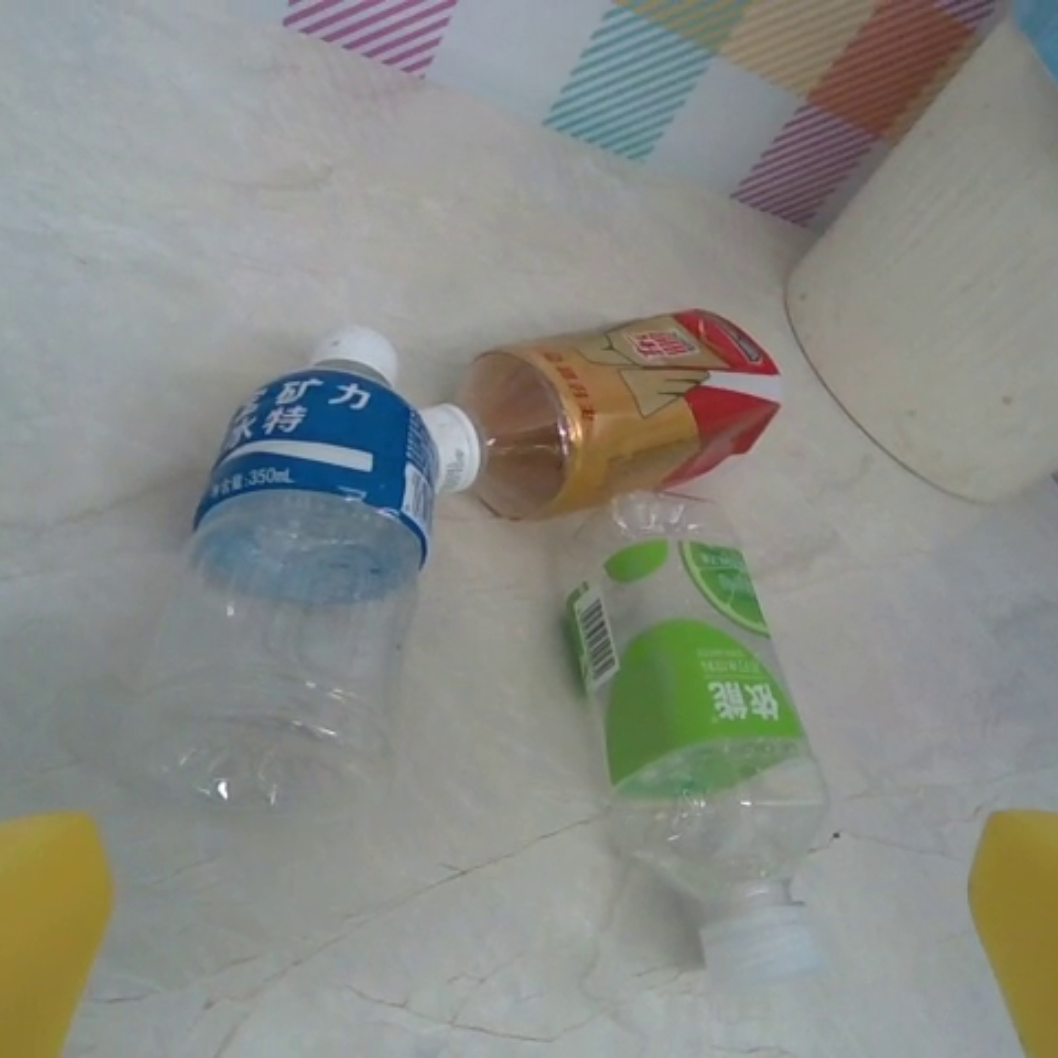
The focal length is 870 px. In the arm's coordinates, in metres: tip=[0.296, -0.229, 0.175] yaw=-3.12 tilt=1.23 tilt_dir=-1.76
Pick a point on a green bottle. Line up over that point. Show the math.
Green bottle: pixel (699, 728)
Where the gripper would land: below the image
Error right in the image ≈ 0.115 m
Error up in the image ≈ 0.093 m
Image right, in the arm's axes = (cos(yaw), sin(yaw)) = (cos(-3.12), sin(-3.12)) = (-1.000, -0.022)
Image up, in the arm's axes = (-sin(yaw), cos(yaw)) = (0.022, -1.000)
Move = error right × image right + error up × image up = 0.115 × (-1.000, -0.022) + 0.093 × (0.022, -1.000) = (-0.113, -0.096) m
Goal = tip + move = (0.296, -0.229) + (-0.113, -0.096) = (0.183, -0.325) m
Length of the move = √((-0.113)² + (-0.096)²) = 0.148 m
Already lined up (within 0.02 m)? 0.148 ≥ 0.02, so no
